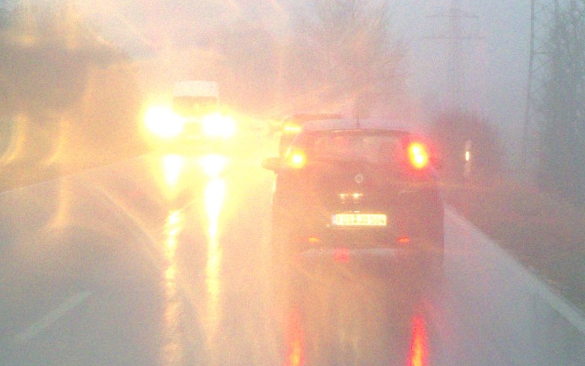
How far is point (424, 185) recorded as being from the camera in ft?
64.2

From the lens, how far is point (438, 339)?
19.6 meters

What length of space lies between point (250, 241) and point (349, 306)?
1078 mm

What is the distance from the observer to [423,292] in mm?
19562

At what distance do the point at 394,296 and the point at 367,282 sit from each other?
0.91 ft

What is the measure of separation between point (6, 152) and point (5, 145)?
0.14 metres

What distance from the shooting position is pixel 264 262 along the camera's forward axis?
1956 cm

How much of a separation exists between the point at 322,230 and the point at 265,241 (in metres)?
0.54

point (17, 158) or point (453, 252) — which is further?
point (17, 158)

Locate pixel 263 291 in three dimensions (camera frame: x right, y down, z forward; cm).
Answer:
(-26, 98, 1944)

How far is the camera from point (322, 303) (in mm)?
19662

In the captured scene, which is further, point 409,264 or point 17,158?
point 17,158

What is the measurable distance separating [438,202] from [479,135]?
22.9 metres

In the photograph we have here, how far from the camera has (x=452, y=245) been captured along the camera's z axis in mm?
19495

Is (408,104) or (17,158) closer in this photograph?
(408,104)

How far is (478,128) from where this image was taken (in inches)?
1673

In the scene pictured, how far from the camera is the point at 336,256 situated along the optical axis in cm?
1964

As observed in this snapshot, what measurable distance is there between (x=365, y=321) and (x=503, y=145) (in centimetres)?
2320

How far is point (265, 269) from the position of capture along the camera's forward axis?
63.9 ft

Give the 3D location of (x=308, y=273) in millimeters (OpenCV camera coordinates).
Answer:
(143, 815, 19498)

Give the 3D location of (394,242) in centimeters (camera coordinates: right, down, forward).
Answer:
(93, 54, 1953)
